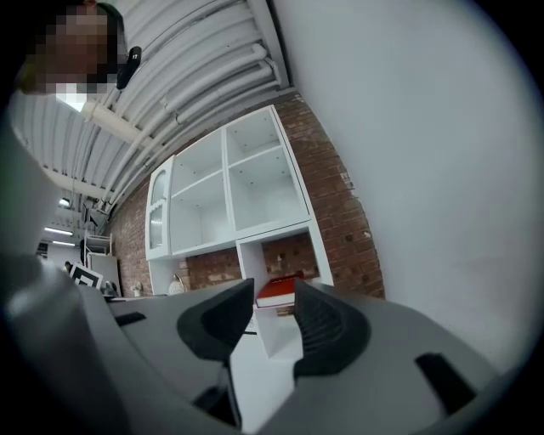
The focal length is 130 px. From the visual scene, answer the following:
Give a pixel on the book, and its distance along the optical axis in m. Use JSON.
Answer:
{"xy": [274, 290], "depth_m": 0.445}

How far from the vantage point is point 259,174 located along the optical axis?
657 millimetres

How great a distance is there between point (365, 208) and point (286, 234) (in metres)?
0.483

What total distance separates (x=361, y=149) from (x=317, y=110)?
563mm

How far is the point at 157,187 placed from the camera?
69.6 centimetres

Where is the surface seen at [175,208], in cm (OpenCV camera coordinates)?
(-58.4, -5.2, 65.0)

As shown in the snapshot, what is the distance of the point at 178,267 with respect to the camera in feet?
2.648

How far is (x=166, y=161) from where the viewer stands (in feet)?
2.329

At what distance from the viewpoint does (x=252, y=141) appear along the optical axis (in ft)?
2.523

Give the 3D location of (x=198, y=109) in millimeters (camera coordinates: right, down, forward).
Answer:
(-720, -1029, 897)

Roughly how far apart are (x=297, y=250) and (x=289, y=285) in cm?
26.4

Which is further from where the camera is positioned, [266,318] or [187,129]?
[187,129]

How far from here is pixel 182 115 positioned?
35.49 inches

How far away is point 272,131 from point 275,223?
634 millimetres

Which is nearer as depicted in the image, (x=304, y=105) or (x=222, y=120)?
(x=304, y=105)

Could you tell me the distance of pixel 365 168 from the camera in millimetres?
512

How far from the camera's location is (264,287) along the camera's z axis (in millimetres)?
512
